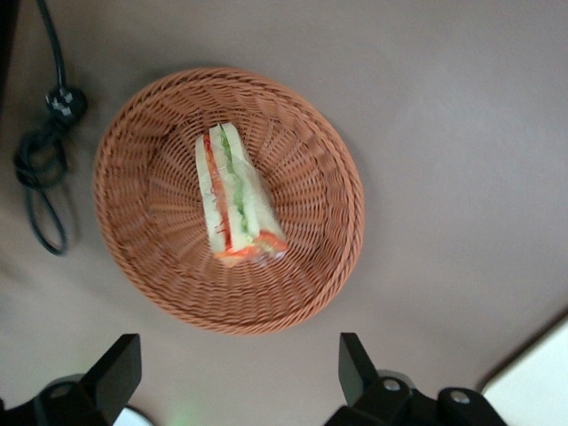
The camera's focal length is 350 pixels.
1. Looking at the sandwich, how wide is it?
Approx. 61mm
